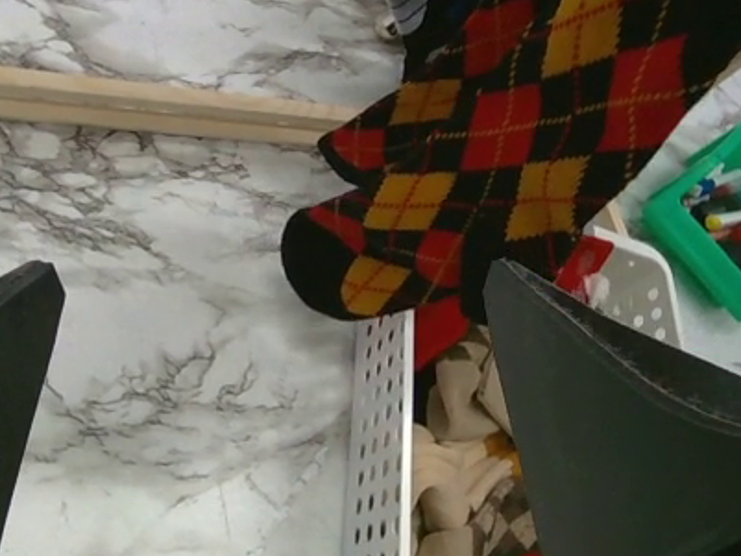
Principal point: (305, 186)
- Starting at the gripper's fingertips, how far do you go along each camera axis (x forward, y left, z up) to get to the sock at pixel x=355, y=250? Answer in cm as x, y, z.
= (23.3, -3.3, -1.5)
